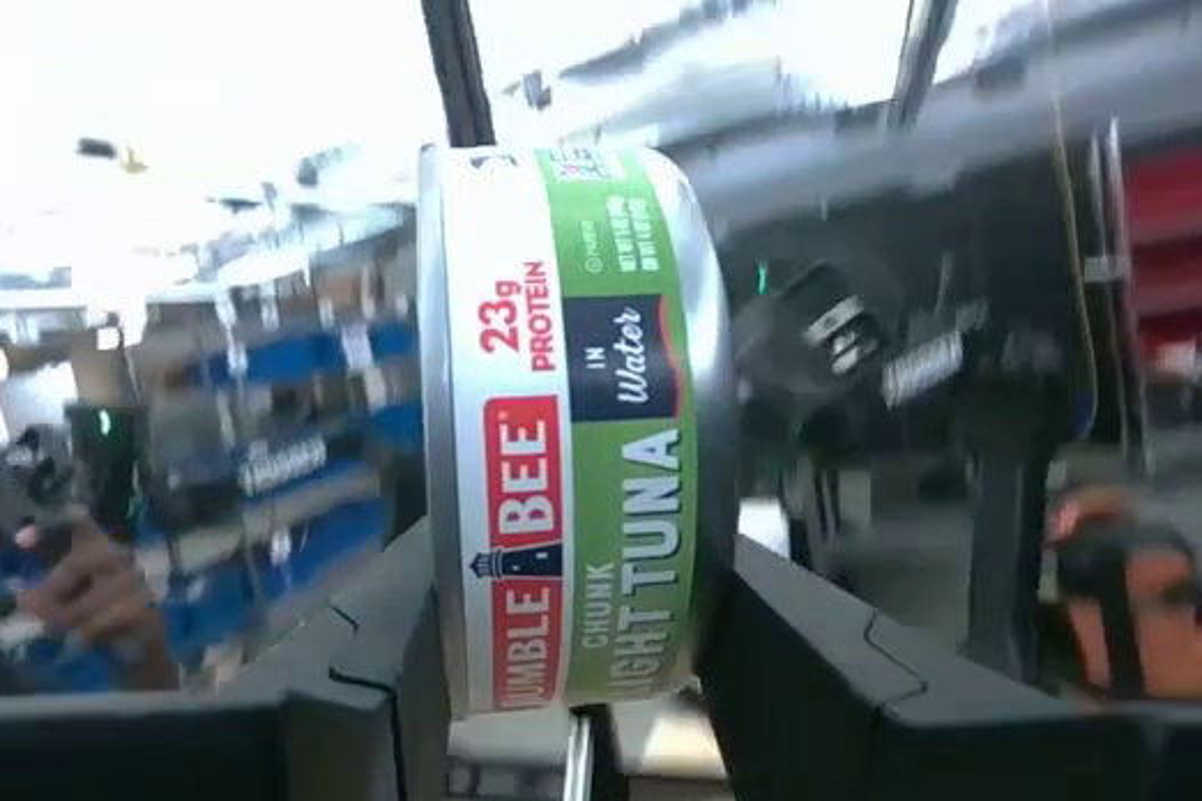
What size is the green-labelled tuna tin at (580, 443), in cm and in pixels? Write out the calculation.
True size ≈ 7.0 cm
Edge pixels: (567, 148), (592, 704)
Size in pixels = √((592 - 567)² + (704 - 148)²) = 557 px
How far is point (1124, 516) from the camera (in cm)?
181.1
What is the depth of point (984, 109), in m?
3.38
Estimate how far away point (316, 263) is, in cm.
403.6
